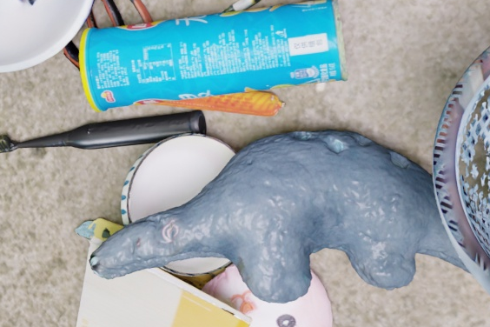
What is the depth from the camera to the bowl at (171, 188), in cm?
68.6
